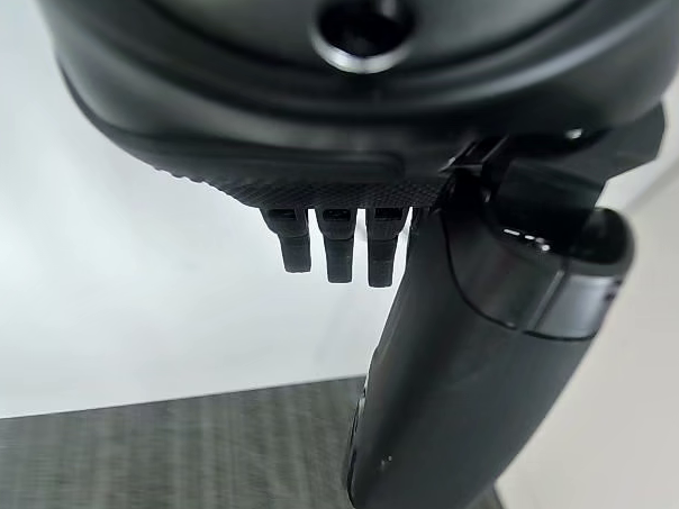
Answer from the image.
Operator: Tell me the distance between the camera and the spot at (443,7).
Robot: 3.9 cm
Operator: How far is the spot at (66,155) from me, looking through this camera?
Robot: 22.8 cm
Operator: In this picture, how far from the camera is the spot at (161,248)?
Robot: 30.6 cm
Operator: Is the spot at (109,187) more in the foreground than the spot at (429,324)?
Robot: nope
